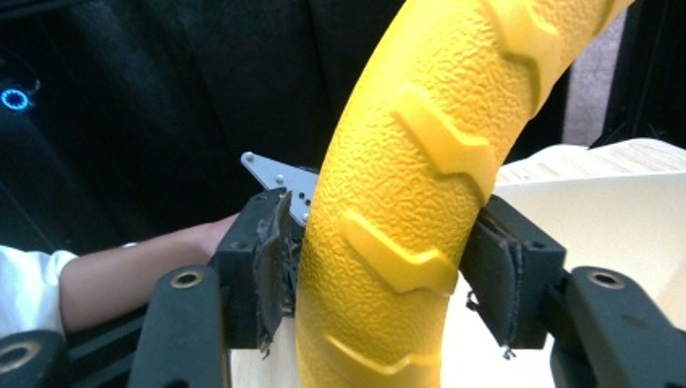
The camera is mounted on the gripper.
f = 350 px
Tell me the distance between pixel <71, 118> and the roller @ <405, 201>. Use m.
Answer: About 1.35 m.
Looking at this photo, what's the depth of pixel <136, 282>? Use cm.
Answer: The camera is 39 cm from pixel <136, 282>.
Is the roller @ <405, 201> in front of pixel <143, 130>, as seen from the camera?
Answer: yes
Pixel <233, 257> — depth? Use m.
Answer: Looks like 0.08 m.
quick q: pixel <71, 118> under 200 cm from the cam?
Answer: yes
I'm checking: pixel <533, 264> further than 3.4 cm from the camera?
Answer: yes
